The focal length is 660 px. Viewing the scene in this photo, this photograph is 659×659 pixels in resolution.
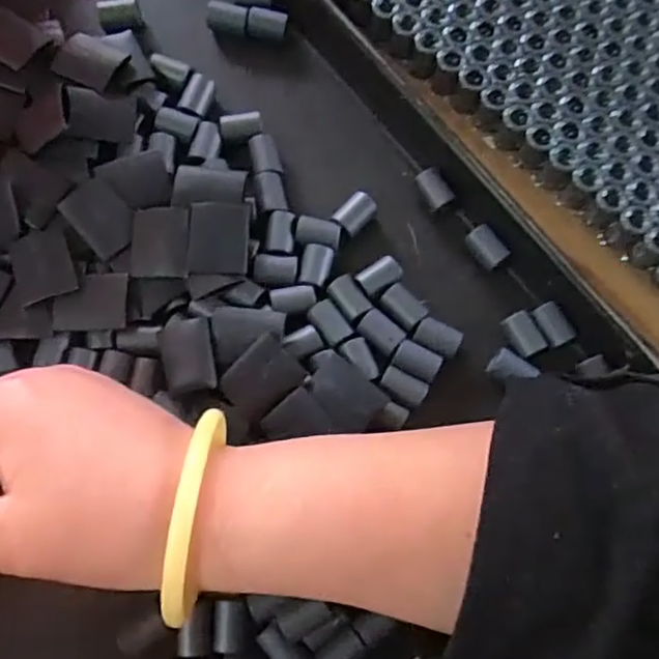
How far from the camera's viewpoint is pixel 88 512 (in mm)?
194

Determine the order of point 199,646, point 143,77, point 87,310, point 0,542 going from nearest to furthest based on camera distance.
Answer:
point 0,542 → point 199,646 → point 87,310 → point 143,77

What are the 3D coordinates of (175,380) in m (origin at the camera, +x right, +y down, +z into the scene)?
(-0.064, 0.021, 0.276)

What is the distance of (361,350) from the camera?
0.963 ft

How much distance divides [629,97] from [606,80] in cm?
1.4

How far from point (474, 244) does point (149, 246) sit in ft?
0.482

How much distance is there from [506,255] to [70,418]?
19.9 centimetres

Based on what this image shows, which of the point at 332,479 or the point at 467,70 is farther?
the point at 467,70

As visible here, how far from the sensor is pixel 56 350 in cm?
29.0

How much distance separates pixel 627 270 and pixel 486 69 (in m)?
0.117

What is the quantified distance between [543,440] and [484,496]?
0.091 feet

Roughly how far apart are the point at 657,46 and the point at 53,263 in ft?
0.994

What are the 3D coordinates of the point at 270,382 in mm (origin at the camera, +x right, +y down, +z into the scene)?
(-25, 22, 279)

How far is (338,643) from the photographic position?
263 mm

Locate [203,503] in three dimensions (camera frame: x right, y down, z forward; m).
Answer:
(-0.038, 0.053, 0.202)

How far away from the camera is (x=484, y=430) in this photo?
0.737 ft

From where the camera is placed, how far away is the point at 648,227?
30.0 centimetres

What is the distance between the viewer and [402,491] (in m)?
0.210

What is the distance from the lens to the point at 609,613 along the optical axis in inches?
7.61

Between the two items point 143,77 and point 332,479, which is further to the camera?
point 143,77

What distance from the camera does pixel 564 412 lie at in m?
0.223

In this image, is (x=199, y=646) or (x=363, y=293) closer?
(x=199, y=646)

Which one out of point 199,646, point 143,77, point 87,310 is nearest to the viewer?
point 199,646
